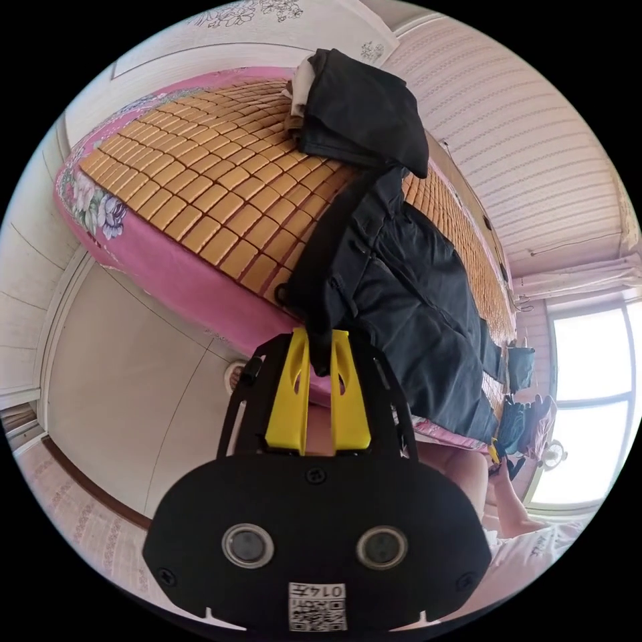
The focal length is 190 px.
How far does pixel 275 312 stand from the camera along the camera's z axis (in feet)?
0.608

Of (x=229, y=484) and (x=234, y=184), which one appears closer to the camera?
(x=229, y=484)

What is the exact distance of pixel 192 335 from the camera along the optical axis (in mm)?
576

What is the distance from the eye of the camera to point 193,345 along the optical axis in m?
0.576

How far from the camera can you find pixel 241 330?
183 mm

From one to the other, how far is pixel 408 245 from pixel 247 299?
265mm

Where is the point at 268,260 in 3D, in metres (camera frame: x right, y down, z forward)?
(-0.057, -0.070, 0.185)

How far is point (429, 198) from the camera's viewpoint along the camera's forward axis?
1.410 ft

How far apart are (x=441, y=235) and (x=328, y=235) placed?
301mm

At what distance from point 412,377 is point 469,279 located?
0.508 metres

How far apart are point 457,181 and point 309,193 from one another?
4.424 ft

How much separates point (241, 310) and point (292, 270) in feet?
0.229

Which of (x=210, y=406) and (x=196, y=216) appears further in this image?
(x=210, y=406)

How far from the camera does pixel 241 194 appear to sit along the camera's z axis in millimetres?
173

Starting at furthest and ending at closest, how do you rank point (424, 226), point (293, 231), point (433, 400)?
point (424, 226), point (433, 400), point (293, 231)

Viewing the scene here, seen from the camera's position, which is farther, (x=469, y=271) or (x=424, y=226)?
(x=469, y=271)

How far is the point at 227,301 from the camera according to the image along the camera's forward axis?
172 mm

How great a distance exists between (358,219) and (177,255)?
217 mm

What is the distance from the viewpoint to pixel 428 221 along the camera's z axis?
1.070 feet

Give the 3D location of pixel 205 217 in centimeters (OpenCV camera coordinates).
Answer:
(-12.3, -11.5, 15.4)

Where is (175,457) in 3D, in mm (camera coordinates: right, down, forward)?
(-559, 489, 472)

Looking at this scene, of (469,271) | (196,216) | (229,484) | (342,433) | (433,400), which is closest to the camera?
(229,484)

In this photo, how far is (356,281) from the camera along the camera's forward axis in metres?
0.216
